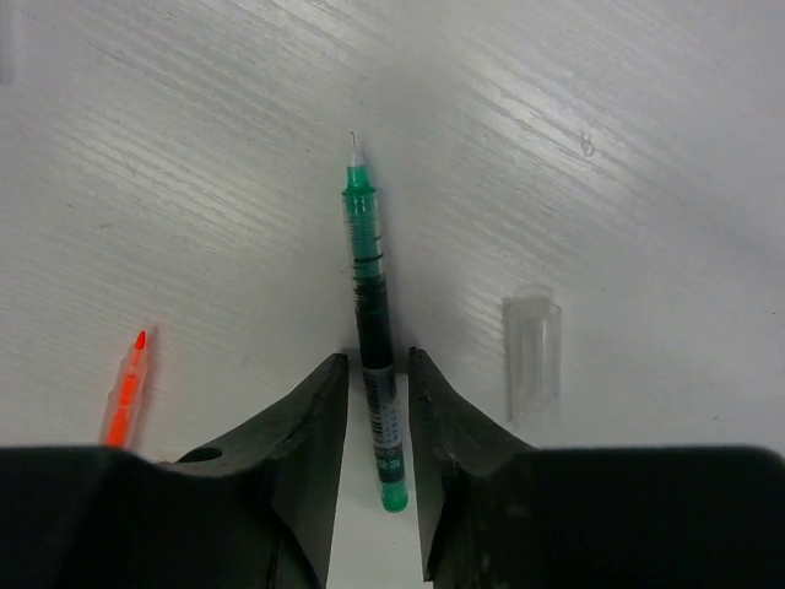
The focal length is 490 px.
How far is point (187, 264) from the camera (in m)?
0.137
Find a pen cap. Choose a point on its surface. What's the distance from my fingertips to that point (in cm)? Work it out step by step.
Where the fingertips would meet: at (377, 360), depth ≈ 14.9 cm
Pen cap: at (532, 315), depth ≈ 14.4 cm
Forward = object depth − fingertip depth = 14.4 − 14.9 = -0.5 cm
Right of the fingertips ≈ 4.6 cm
Down from the fingertips ≈ -1.4 cm
Straight-line distance = √(forward² + right² + down²) = √((-0.5)² + 4.6² + (-1.4)²) = 4.8 cm
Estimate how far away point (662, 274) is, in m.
0.139
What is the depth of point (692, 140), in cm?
12.4
